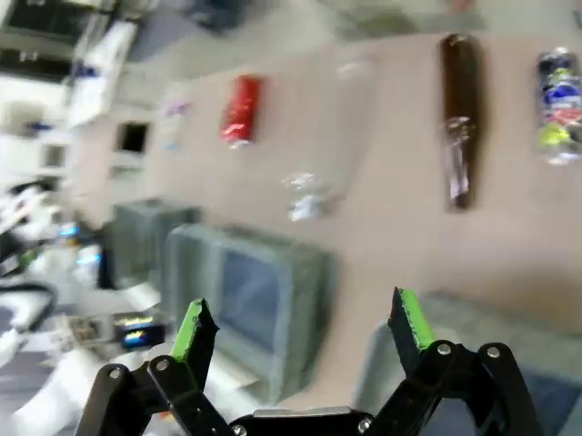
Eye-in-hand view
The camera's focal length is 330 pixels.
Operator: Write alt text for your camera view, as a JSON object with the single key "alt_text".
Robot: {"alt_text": "Blurry, tilted view past a black gripper with green fingertips, showing a tabletop with grey bins and several small items"}
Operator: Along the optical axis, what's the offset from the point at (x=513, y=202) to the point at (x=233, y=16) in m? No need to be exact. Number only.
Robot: 1.84
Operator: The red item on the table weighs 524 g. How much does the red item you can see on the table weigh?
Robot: 524 g
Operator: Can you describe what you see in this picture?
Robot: A black gripper with green tips reaches over a light brown tabletop holding grey bins, a red item, a clear plastic item, a dark brown bottle-like item and a multicoloured item, with a blurry, cluttered room behind.
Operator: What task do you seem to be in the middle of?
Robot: Probably sorting items into bins
